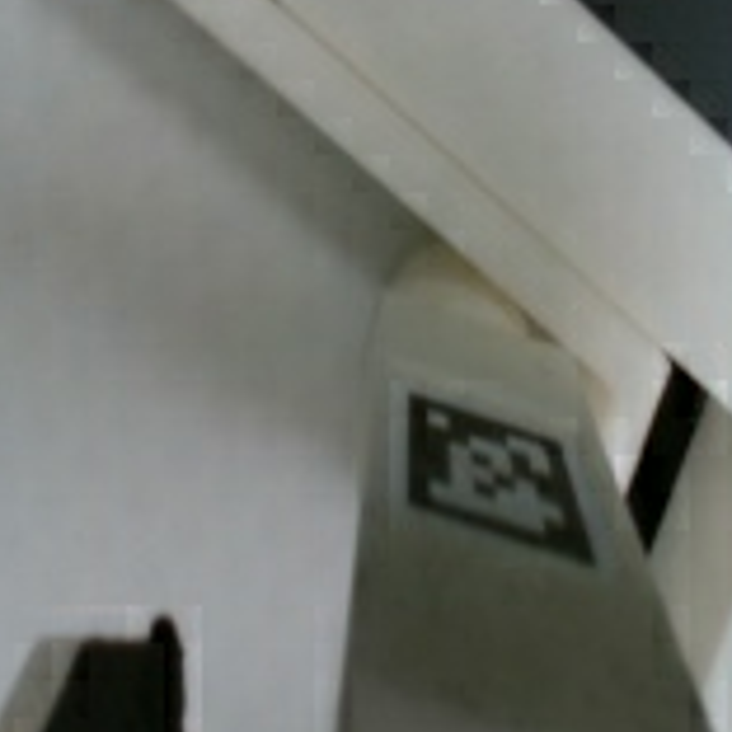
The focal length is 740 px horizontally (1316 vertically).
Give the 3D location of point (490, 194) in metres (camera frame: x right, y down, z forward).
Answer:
(0.019, -0.015, 0.113)

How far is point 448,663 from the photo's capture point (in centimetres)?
6.3

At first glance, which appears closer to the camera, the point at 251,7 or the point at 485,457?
the point at 485,457

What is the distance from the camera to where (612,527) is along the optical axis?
0.271ft

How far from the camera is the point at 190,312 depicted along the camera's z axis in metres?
0.146

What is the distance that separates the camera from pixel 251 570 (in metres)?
0.155

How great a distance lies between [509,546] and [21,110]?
0.107m

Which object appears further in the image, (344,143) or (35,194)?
(35,194)

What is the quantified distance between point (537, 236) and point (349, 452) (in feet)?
0.168

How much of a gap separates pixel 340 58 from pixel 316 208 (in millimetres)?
32

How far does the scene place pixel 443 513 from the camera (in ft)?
0.258

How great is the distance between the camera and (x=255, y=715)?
161 millimetres

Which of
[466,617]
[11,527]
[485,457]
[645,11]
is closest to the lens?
[466,617]

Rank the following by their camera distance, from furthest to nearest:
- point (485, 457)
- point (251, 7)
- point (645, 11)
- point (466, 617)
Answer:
point (645, 11) → point (251, 7) → point (485, 457) → point (466, 617)

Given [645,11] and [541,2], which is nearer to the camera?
[541,2]

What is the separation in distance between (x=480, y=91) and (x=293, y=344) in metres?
0.052

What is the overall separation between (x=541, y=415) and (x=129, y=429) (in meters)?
0.087

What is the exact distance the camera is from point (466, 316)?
0.122 meters

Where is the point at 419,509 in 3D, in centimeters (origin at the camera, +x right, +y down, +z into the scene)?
(0.6, 0.8, 7.8)

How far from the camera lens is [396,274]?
0.142 metres

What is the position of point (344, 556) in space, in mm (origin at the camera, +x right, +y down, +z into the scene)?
(-4, 22, 154)

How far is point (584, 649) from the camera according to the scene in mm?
67
